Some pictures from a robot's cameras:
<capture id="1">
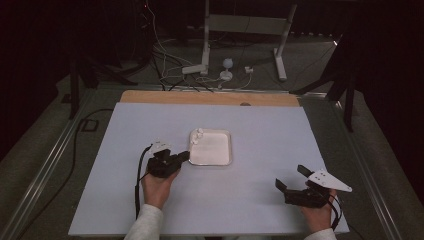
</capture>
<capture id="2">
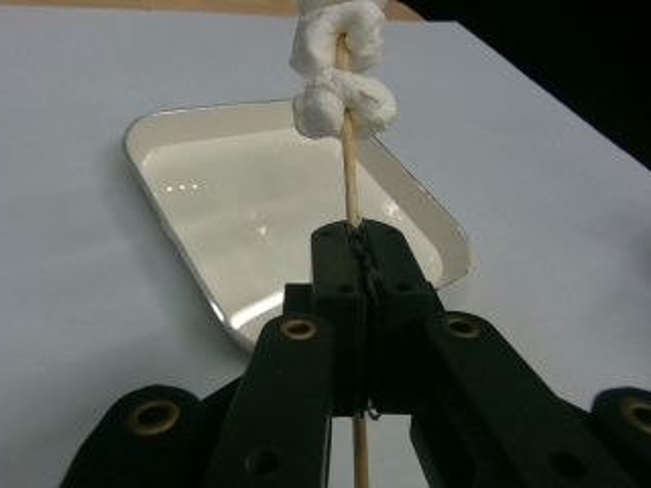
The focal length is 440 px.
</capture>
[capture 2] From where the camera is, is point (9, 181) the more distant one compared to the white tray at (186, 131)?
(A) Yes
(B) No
B
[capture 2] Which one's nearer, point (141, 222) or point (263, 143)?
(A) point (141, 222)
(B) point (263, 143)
A
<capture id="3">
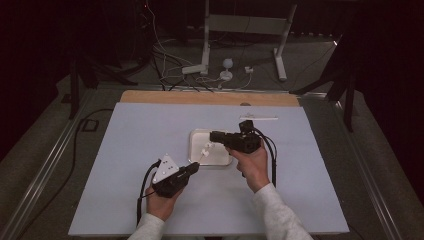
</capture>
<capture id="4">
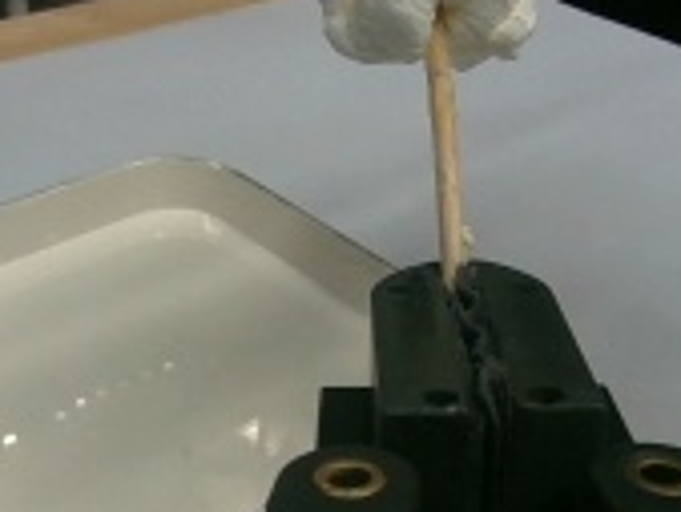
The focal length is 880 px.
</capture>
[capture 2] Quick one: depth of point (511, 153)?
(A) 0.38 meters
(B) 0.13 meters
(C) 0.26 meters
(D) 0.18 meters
A
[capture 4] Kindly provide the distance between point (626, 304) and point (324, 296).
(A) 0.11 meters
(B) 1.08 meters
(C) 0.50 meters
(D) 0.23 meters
A
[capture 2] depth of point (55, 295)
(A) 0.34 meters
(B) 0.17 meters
B
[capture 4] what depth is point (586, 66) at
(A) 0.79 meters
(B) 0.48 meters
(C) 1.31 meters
B
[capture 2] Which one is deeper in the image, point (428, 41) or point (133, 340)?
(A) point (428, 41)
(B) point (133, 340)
A
